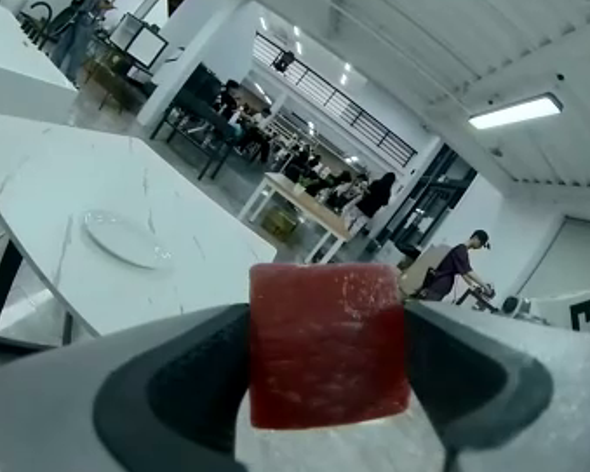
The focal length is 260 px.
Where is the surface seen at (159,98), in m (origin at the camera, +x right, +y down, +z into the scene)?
(-2.138, -1.991, 3.445)

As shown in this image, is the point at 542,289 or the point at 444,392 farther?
the point at 542,289

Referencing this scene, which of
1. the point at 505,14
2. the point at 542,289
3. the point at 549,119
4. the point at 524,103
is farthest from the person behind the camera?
the point at 542,289

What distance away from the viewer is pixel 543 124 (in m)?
1.85

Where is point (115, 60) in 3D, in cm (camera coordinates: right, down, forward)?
(-317.8, -278.4, 340.4)

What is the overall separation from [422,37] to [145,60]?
3443 mm

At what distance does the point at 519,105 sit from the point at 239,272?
7.984 feet

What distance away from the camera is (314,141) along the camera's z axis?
460.4cm

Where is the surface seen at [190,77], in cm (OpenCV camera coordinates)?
(-183.5, -256.8, 376.5)

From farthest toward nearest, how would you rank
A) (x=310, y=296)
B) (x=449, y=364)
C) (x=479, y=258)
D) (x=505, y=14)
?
1. (x=479, y=258)
2. (x=505, y=14)
3. (x=310, y=296)
4. (x=449, y=364)

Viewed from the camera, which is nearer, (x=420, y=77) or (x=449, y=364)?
(x=449, y=364)

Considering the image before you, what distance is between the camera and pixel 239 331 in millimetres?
88

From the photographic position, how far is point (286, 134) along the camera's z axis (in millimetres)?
4586

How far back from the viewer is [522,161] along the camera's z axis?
2.69m

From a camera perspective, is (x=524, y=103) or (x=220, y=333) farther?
(x=524, y=103)

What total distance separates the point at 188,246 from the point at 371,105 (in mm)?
4795

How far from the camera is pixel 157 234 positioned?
57.8cm

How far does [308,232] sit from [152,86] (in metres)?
3.65

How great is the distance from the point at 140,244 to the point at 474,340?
1.811ft

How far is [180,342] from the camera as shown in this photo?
7.5cm

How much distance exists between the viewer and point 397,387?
0.09 metres

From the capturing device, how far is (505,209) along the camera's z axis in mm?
3347

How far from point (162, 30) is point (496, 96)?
5.15m
